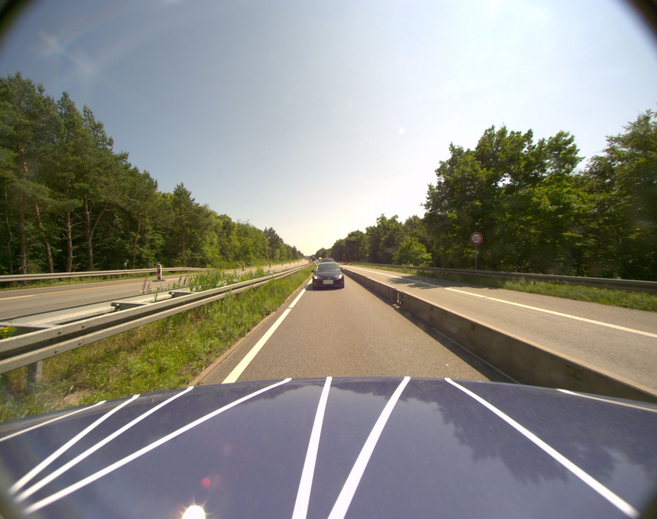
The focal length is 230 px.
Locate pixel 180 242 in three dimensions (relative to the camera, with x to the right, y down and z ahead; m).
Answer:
(-23.44, -3.12, 36.29)

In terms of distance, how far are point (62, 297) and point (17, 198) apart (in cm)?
1747

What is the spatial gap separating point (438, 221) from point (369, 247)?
5670 centimetres

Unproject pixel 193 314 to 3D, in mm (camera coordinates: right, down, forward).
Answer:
(-2796, 1077, 4716)

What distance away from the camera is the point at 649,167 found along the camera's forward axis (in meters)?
14.5

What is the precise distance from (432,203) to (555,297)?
13.1 m

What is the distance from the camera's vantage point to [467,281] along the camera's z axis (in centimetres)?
1408

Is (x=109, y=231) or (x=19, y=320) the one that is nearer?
(x=19, y=320)

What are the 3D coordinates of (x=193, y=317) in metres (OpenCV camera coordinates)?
(-3.14, 1.28, 5.32)

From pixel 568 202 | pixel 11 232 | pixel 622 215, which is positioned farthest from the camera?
pixel 11 232

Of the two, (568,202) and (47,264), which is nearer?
(568,202)

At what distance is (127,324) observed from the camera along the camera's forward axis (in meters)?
3.15

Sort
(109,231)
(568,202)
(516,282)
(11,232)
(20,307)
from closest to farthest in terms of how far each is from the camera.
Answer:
(20,307) < (516,282) < (568,202) < (11,232) < (109,231)

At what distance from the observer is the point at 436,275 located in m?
18.1

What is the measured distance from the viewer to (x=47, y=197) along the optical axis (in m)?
16.2

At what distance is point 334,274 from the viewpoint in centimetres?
1373

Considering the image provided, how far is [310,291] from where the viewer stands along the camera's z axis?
1284 centimetres

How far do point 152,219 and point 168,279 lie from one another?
10.9 metres

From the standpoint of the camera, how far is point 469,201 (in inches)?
630

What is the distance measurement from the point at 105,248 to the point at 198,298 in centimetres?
2544

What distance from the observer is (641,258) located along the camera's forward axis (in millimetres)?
16938

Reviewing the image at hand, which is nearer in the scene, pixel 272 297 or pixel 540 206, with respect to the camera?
pixel 272 297

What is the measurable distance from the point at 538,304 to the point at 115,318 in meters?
11.1
